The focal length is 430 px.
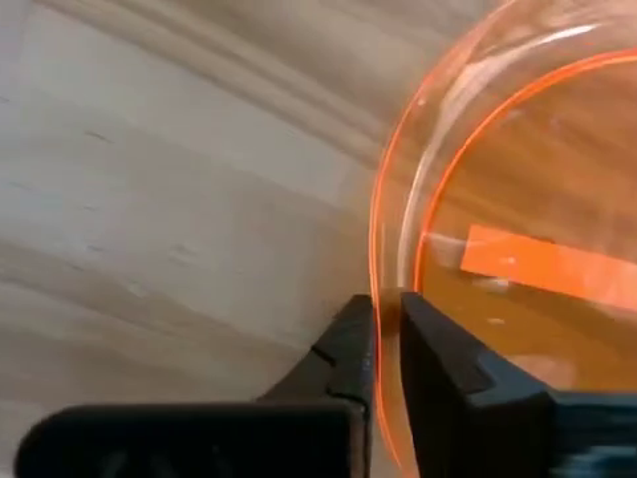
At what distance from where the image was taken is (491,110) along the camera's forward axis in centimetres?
11.1

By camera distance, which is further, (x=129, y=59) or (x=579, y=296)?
(x=579, y=296)

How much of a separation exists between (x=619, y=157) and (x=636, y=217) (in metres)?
0.02

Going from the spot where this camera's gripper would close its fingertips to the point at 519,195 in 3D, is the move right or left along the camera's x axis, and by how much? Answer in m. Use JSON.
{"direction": "right", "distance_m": 0.037}

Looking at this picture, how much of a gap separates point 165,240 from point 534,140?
0.10 metres

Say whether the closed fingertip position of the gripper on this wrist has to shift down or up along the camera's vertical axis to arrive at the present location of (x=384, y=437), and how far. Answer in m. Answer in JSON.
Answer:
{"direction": "down", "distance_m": 0.036}

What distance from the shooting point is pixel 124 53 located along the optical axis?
99 millimetres

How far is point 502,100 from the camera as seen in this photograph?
111mm

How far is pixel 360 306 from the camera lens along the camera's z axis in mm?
96

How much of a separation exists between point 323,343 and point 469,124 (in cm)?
7.0

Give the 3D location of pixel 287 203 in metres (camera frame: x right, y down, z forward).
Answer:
(-0.007, -0.009, 0.108)

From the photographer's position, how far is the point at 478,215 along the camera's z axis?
0.11 m

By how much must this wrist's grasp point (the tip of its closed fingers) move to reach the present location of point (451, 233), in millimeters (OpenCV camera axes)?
(18, -20, 5)

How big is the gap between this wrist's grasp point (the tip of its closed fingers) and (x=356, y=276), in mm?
12

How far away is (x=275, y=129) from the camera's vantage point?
0.10 meters

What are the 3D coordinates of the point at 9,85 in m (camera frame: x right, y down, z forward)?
(-0.067, -0.033, 0.097)

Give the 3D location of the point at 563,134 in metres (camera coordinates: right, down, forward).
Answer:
(0.067, -0.029, 0.113)

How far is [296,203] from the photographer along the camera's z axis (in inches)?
4.25

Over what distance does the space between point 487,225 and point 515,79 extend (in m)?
0.04

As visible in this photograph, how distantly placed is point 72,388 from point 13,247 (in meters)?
0.04

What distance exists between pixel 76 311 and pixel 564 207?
0.13m

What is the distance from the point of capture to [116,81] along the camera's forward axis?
9.9 centimetres

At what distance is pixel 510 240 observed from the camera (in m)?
0.12
